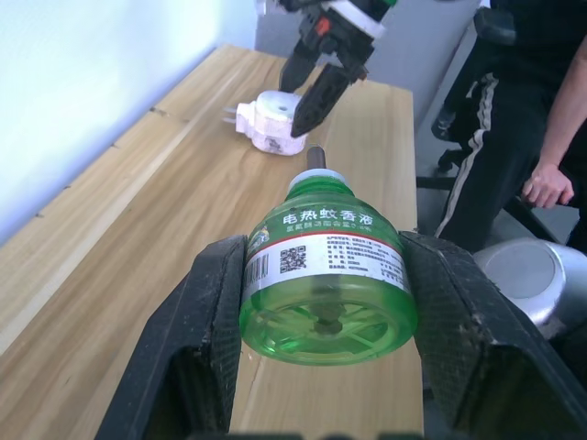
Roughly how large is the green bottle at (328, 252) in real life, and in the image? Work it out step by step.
True size ≈ 5.6 cm
Edges: (328, 169), (328, 365)
Size in the image = 365 − 169 = 196 px
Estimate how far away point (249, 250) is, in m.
0.09
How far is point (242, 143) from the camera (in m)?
0.36
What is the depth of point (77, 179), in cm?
28.4
